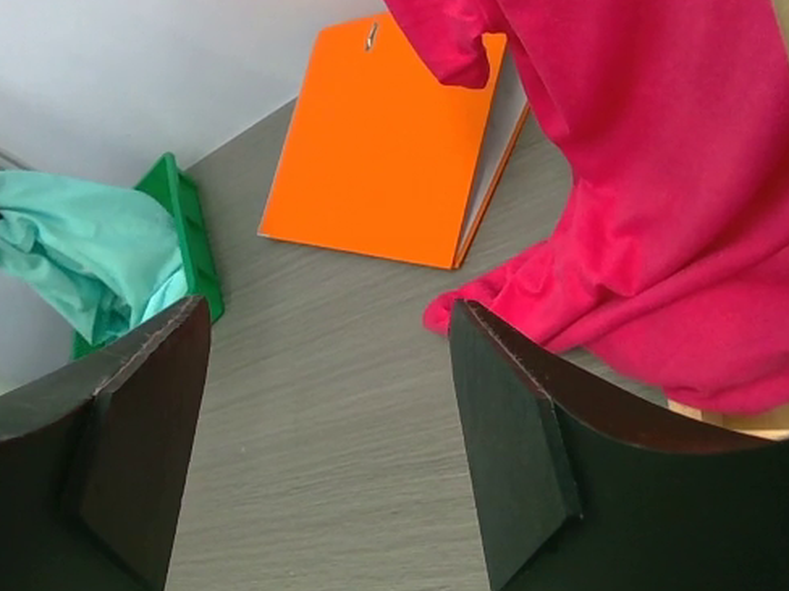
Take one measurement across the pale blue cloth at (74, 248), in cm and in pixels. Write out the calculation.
Real size ≈ 17.1 cm
Opposite edges: (62, 314), (88, 181)
Size in the image = sqrt((88 - 62)^2 + (314 - 181)^2) = 136 px
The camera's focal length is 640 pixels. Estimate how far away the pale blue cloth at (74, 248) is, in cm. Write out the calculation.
Depth = focal length * real size / size in the image = 640 * 17.1 / 136 = 80.5 cm
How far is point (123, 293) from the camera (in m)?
0.791
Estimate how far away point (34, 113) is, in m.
1.009
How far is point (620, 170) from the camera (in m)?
0.388
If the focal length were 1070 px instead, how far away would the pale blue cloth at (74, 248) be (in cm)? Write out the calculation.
Depth = focal length * real size / size in the image = 1070 * 17.1 / 136 = 134.5 cm
